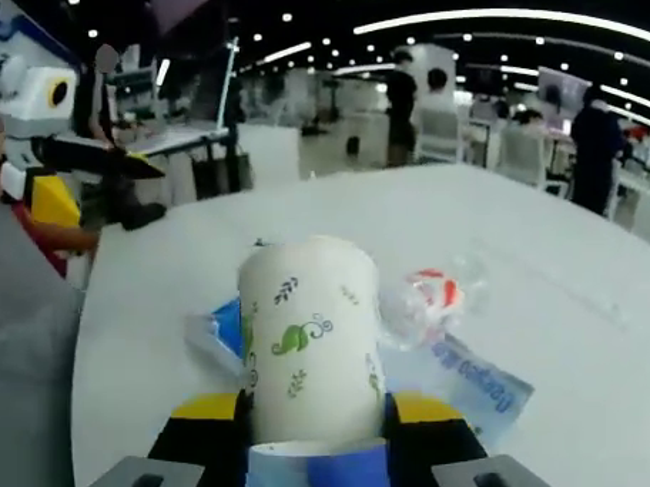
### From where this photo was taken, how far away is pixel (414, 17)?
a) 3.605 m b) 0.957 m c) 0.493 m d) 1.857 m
a)

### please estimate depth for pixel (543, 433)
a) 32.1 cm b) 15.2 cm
b)

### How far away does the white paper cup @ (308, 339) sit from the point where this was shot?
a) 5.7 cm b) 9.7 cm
b)

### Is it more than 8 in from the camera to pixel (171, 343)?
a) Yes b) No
a)

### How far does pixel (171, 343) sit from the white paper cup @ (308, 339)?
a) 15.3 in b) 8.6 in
b)

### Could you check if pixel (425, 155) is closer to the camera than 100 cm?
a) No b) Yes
a)

